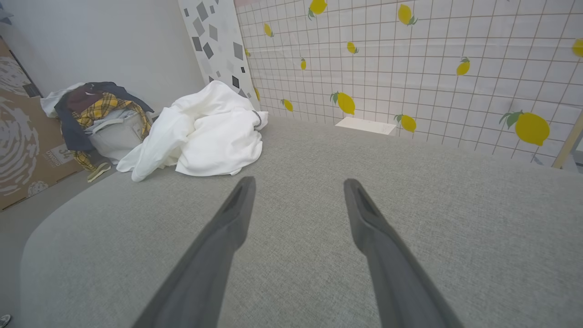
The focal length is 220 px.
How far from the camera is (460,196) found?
228mm

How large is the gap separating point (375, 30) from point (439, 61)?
0.22 metres

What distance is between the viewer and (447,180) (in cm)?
25.1

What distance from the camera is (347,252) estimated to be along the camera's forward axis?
195 mm

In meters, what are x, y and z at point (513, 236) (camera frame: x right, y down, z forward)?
(0.188, 0.063, 0.182)

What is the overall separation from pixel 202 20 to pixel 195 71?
543mm

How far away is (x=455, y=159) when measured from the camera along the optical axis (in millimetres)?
284

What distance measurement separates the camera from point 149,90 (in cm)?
149.5

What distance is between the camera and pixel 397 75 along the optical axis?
2.422 feet

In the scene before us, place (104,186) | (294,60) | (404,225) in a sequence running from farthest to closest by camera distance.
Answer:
(294,60)
(104,186)
(404,225)

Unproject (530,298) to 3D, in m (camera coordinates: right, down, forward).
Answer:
(0.164, 0.093, 0.143)

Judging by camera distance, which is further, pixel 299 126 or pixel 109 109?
pixel 109 109

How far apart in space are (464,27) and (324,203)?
66.1cm

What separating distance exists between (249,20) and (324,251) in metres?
1.12

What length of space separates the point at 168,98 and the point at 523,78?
186.5cm

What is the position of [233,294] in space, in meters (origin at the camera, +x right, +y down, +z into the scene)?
(-0.047, 0.108, 0.181)

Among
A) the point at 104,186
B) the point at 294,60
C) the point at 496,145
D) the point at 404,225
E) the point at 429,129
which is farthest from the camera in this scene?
the point at 294,60

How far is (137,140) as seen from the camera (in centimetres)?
125.1

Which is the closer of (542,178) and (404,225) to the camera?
(404,225)

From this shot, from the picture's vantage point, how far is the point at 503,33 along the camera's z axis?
523 millimetres

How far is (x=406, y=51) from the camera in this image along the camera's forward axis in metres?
0.69

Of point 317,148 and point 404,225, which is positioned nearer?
point 404,225

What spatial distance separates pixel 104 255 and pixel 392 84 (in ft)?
2.78
